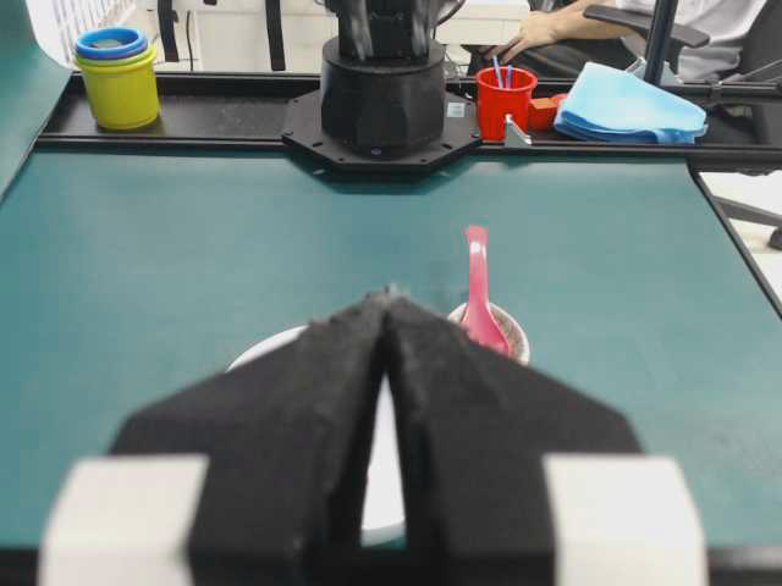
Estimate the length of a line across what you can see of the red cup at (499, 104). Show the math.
True span ≈ 5.6 cm
Endpoints: (477, 104), (528, 104)
Apparent span = 528 − 477 = 51 px
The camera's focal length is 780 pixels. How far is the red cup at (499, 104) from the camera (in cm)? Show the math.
Distance = focal length × true span ÷ apparent span = 780 × 5.6 ÷ 51 = 85.6 cm
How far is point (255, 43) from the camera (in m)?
2.63
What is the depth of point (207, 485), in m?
0.06
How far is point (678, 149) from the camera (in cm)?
82.3
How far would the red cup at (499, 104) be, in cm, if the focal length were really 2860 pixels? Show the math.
Distance = focal length × true span ÷ apparent span = 2860 × 5.6 ÷ 51 = 314.0 cm
